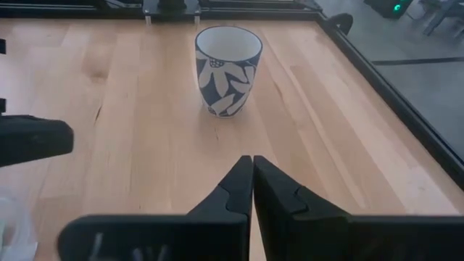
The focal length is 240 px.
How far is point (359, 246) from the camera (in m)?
0.035
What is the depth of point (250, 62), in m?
0.282
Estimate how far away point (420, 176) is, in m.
0.326
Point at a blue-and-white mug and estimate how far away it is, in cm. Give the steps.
Location: (228, 44)
Opposite edges: (228, 26), (228, 117)
Apparent size = 117 - 26 = 91 px
True size: about 12.6 cm
Depth = focal length * true size / apparent size = 240 * 12.6 / 91 = 33.2 cm
